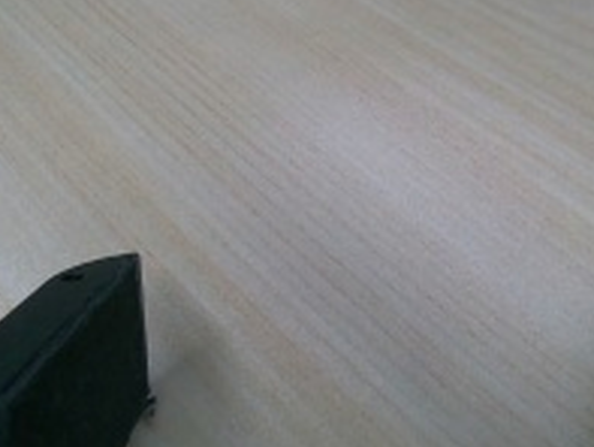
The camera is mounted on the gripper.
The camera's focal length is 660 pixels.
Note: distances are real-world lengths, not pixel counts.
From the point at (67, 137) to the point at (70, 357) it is 7.1 centimetres.
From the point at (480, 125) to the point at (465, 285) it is 3.4 centimetres.
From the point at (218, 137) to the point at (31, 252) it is 3.9 centimetres.
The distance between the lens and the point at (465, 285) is 10.7 centimetres.
